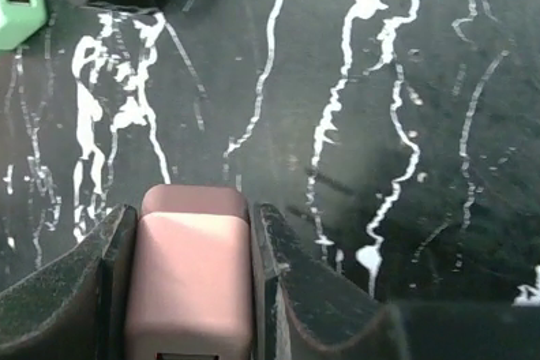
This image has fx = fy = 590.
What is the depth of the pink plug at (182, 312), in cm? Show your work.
True size ~ 2.5 cm
Edges: (127, 310), (253, 315)
Size in the image = sqrt((253 - 127)**2 + (315 - 310)**2) = 126 px
Depth = focal length * true size / size in the image = 590 * 2.5 / 126 = 11.7 cm
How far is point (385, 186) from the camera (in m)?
0.156
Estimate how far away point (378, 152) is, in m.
0.157
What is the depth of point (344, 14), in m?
0.160
